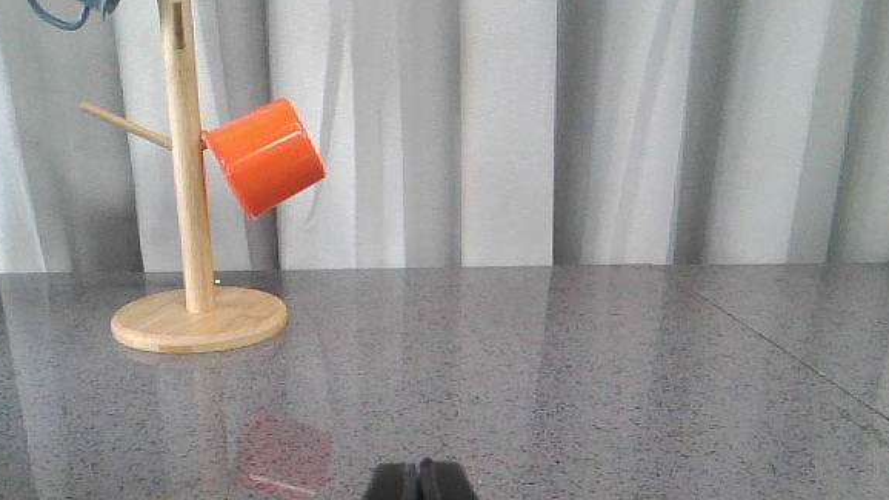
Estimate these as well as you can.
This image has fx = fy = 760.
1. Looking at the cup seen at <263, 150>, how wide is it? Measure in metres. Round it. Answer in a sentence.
It measures about 0.07 m.
